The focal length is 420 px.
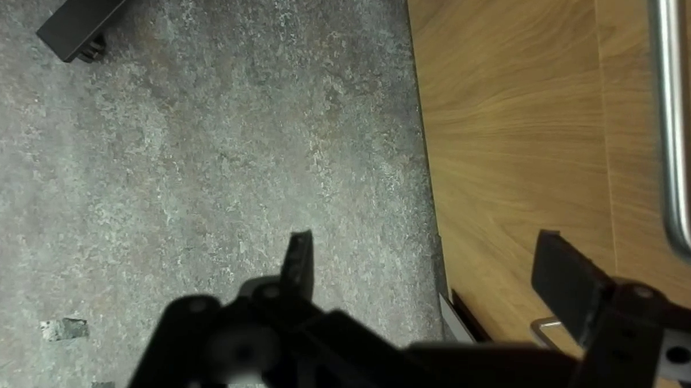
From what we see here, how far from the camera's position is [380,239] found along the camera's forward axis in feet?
2.96

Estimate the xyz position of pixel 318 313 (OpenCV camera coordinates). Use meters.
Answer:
(-0.007, 0.029, 0.101)

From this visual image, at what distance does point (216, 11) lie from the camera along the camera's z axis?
828 mm

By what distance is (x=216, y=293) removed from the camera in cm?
91.4

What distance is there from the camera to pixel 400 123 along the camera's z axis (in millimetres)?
867

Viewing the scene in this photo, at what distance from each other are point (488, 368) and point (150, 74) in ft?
2.97

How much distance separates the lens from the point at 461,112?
25.51 inches

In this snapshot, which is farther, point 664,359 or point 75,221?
point 75,221

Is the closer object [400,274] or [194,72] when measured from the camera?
[194,72]

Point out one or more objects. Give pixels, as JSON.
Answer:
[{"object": "bar handle", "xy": [671, 125]}]

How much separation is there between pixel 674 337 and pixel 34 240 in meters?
1.07

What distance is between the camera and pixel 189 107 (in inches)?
33.59

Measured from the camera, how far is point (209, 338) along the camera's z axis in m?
0.10

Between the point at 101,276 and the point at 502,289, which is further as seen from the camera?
the point at 101,276

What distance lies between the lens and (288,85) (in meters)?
0.85

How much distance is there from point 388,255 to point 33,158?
0.76m

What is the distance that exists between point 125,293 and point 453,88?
79.0 centimetres

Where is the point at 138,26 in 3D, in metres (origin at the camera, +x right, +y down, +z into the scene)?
(-0.408, -0.331, 0.829)
